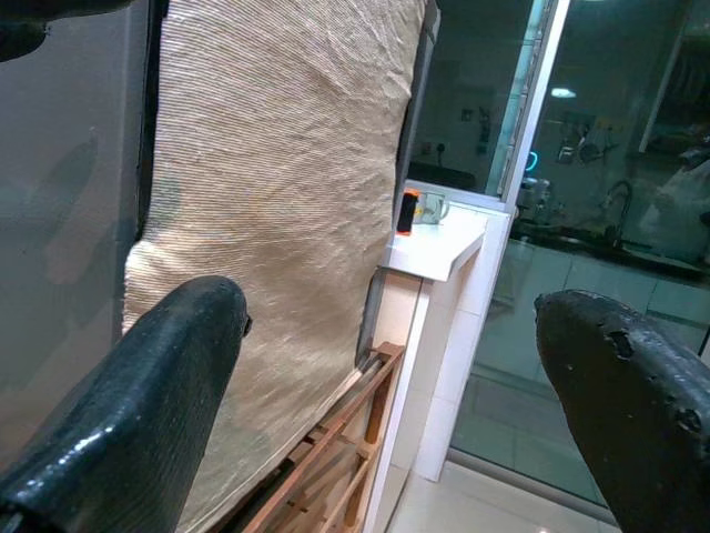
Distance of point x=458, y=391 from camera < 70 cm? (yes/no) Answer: No.
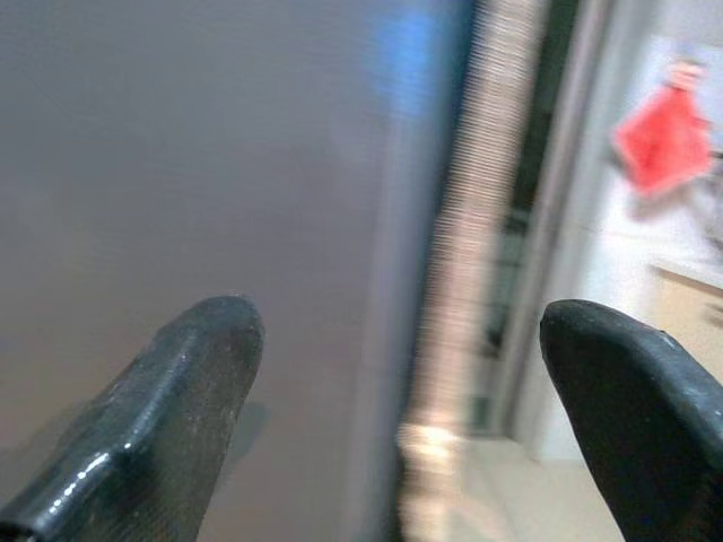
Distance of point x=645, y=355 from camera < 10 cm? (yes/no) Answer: Yes.
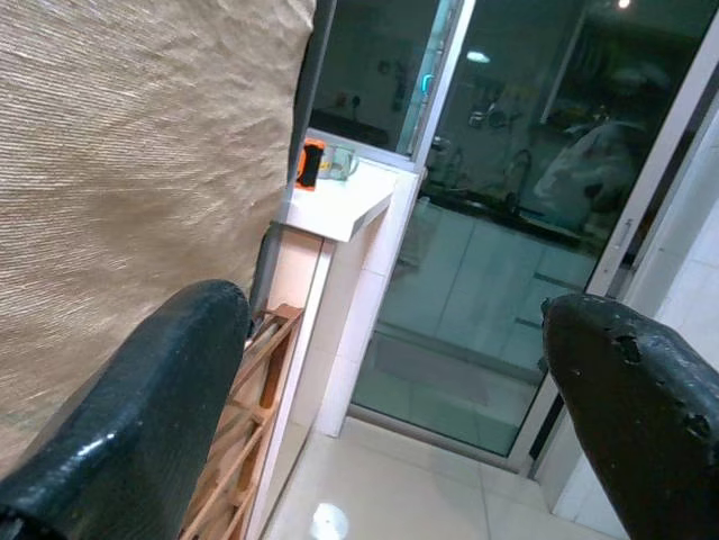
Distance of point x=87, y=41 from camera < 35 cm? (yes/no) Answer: Yes.
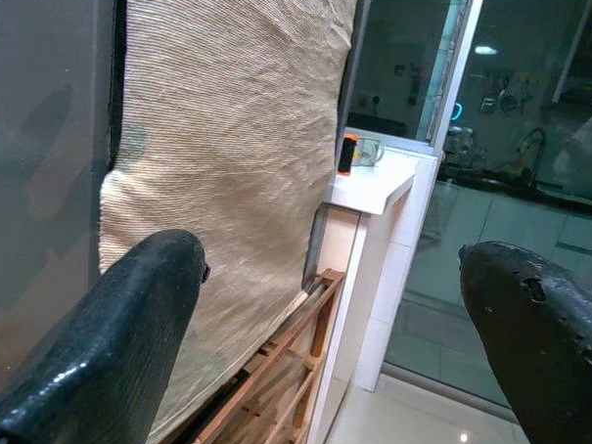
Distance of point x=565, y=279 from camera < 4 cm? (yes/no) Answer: No.
